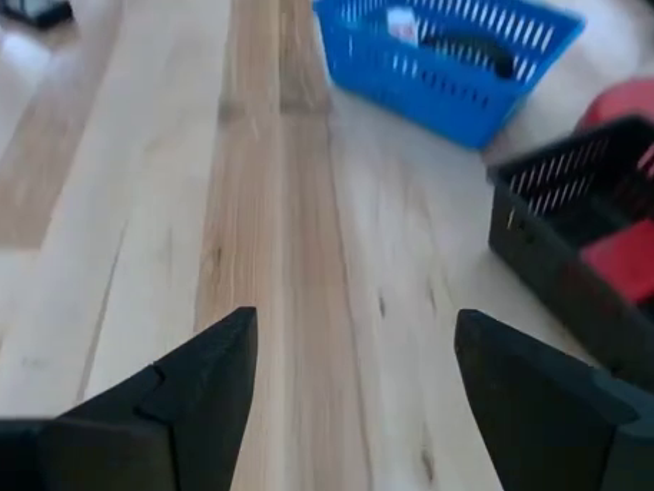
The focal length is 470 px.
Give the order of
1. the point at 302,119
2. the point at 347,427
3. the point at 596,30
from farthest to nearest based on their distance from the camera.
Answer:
the point at 596,30 > the point at 302,119 > the point at 347,427

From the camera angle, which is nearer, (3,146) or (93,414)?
(93,414)

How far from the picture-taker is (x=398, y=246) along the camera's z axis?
261 mm

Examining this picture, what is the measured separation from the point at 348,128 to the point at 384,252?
108 millimetres

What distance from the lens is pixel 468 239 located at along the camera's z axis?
10.50 inches

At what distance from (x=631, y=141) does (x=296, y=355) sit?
218mm

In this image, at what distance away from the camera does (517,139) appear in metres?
0.324

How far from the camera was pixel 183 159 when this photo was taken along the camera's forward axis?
0.965 feet

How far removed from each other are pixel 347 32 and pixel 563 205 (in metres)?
0.172

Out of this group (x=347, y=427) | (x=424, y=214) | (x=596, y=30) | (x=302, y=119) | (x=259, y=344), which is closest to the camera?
(x=347, y=427)

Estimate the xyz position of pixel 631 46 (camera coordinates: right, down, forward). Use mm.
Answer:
(266, -174, 410)

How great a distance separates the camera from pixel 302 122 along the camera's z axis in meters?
0.324

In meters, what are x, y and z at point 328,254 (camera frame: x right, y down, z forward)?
(0.001, 0.005, 0.255)

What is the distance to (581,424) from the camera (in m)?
0.064

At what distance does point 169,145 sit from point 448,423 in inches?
9.20

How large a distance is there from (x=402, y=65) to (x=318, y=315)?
0.170 metres

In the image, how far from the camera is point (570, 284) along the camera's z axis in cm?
20.8

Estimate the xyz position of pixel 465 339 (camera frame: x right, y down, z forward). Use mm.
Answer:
(30, 20, 101)

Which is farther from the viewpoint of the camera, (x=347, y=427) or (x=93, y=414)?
(x=347, y=427)

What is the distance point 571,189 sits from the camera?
0.891 ft

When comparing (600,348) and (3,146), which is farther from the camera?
(3,146)

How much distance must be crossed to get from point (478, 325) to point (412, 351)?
132 millimetres

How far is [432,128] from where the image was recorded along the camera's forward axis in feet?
1.052
